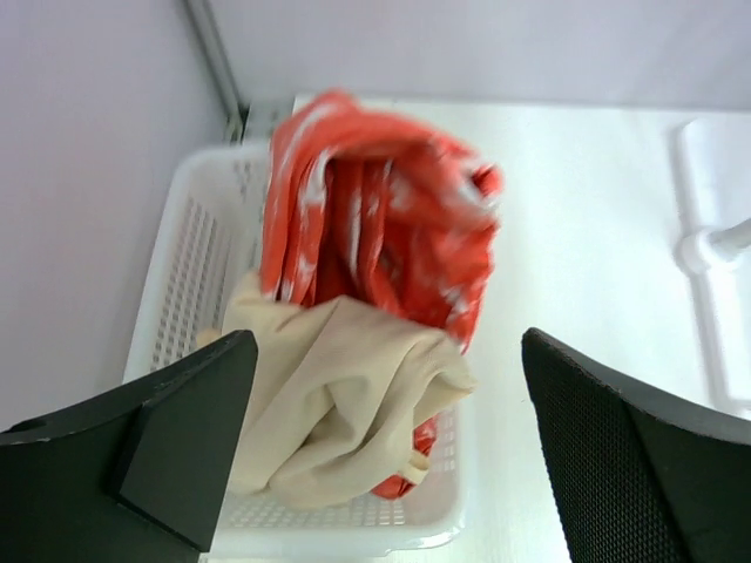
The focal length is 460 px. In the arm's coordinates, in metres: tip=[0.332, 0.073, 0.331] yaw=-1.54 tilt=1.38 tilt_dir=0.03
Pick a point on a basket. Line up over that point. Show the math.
Basket: pixel (207, 245)
Going straight down, the gripper lands at: (384, 433)
Error right in the picture: about -0.181 m
Error up in the picture: about 0.203 m
Picture right, in the arm's axes = (cos(yaw), sin(yaw)) = (cos(-1.54), sin(-1.54)) = (0.031, -1.000)
Picture up, in the arm's axes = (-sin(yaw), cos(yaw)) = (1.000, 0.031)
Move = error right * picture right + error up * picture up = -0.181 * (0.031, -1.000) + 0.203 * (1.000, 0.031) = (0.197, 0.187) m
New position = tip + move = (0.332, 0.073) + (0.197, 0.187) = (0.529, 0.260) m
Distance to move = sqrt(0.197^2 + 0.187^2) = 0.272 m
Lined up before the move (within 0.02 m)? 0.272 >= 0.02, so no
